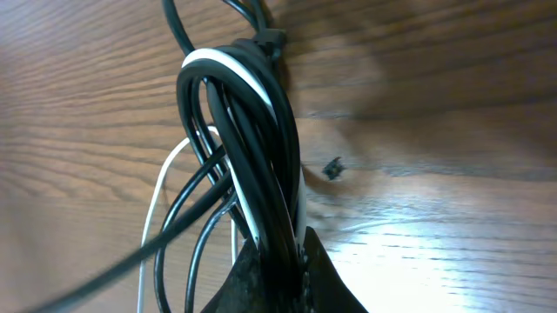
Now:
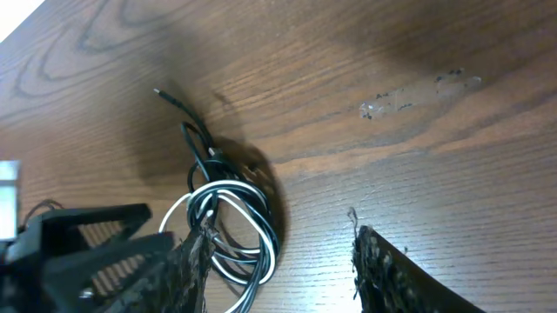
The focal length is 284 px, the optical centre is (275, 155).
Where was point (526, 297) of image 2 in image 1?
out of view
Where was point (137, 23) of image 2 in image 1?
out of view
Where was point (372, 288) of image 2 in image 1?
on the gripper
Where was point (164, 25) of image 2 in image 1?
out of view
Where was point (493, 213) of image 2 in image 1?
out of view
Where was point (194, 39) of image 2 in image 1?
out of view
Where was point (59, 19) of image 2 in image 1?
out of view
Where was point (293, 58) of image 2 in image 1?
out of view
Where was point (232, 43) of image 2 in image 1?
out of view
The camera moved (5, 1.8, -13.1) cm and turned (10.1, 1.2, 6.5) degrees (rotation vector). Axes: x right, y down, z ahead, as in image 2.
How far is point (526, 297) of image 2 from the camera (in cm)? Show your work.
Match in image 1: out of view, so can't triangulate
Depth ≈ 18.3 cm
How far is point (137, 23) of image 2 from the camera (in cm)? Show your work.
Match in image 1: out of view, so can't triangulate
Depth ≈ 34.1 cm
